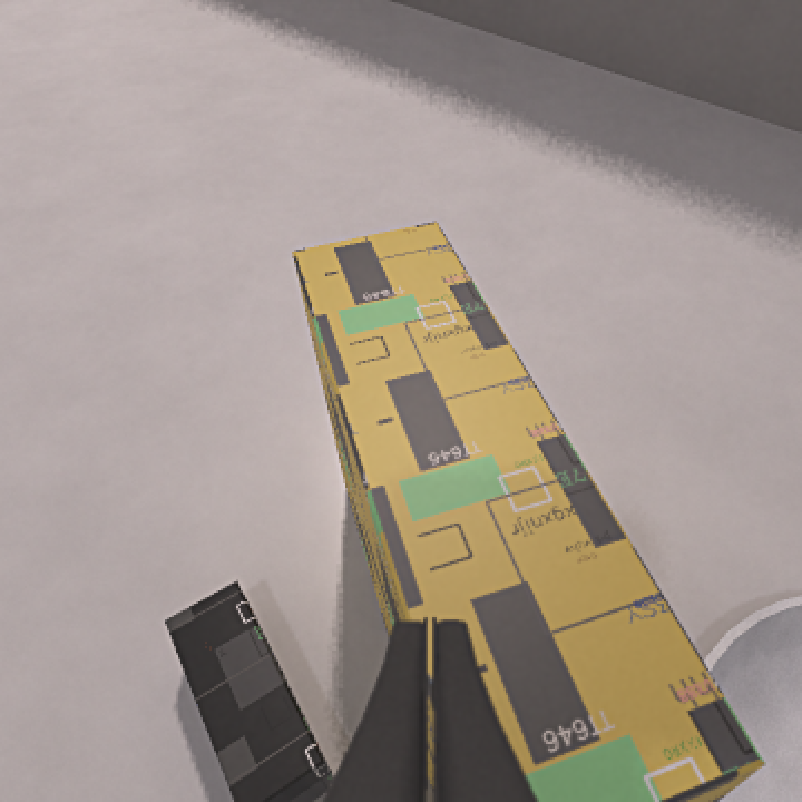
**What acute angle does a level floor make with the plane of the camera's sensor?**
Roughly 43°

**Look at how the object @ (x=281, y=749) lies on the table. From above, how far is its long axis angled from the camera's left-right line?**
Roughly 59°

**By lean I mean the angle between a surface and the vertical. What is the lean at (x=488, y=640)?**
Roughly 90°

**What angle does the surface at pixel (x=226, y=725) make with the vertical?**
Roughly 90°

